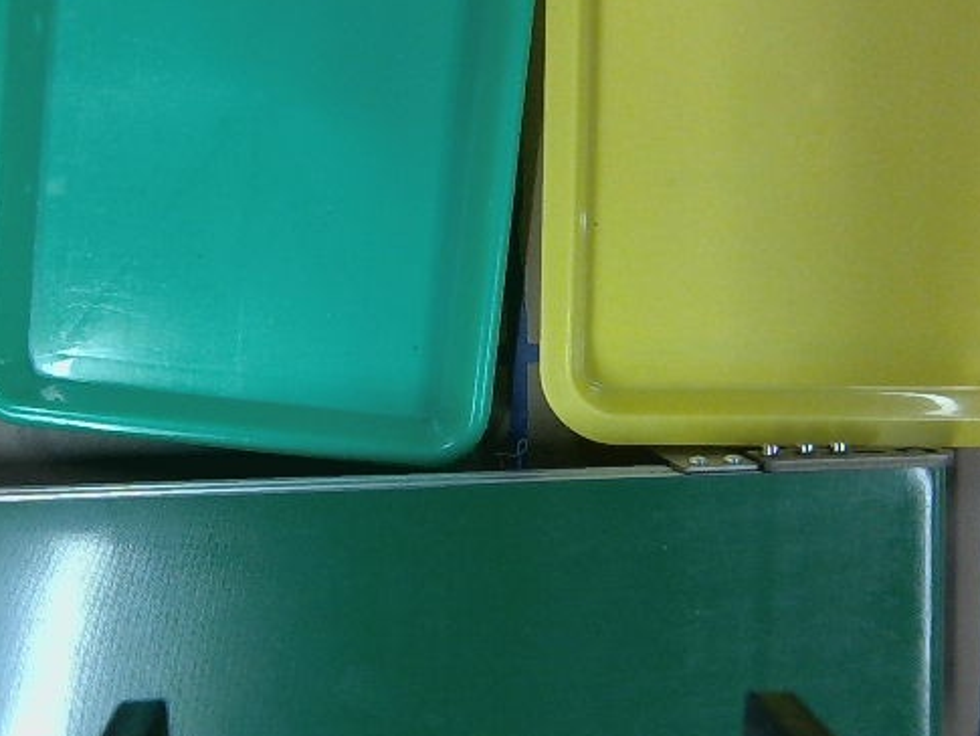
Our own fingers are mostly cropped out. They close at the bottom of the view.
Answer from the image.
[request] In the gripper frame, what's the up/down move from the current aim to the yellow tray located at <782, 180>?
[reply] up by 0.119 m
[request] Tell me how far into the scene the teal tray located at <257, 96> sits, measured from the camera.
[reply] 0.457 m
[request] gripper has to go right for the teal tray located at <257, 96>?
[reply] no
[request] Going by the picture from the wrist, should the gripper shift up or shift down to point at the teal tray located at <257, 96>?
[reply] up
[request] teleop check: sideways distance from claw to the yellow tray located at <782, 180>?
[reply] right by 0.180 m
